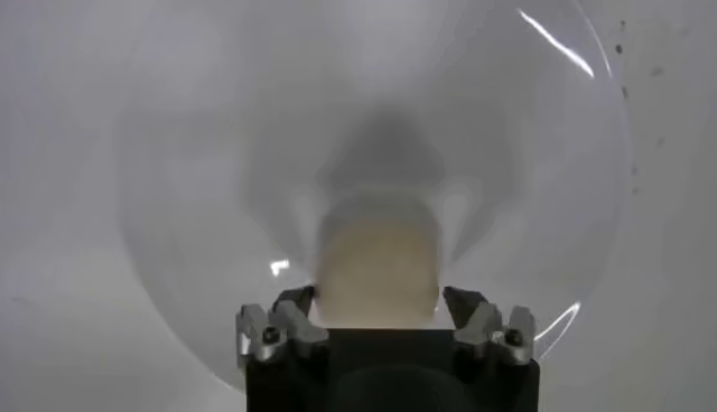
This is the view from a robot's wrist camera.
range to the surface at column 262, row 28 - 8.8 inches
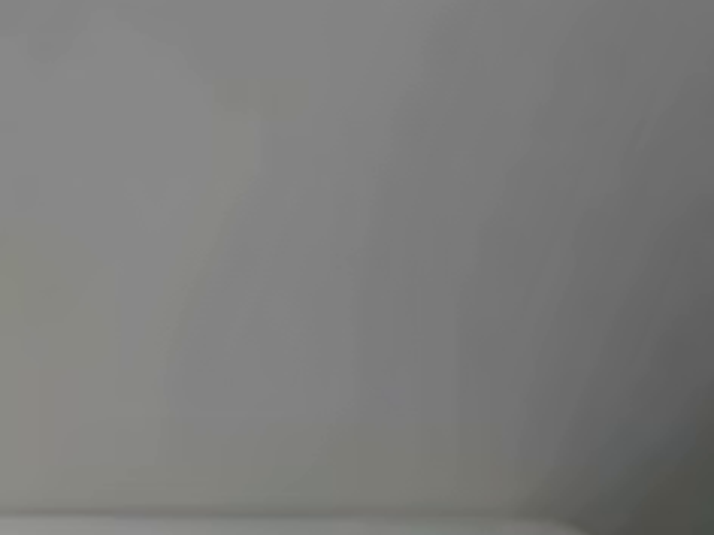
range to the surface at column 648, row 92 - 27.4 inches
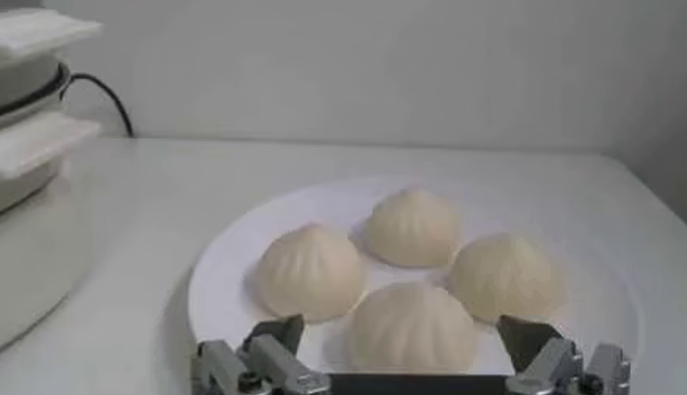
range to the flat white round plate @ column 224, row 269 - 15.5 inches
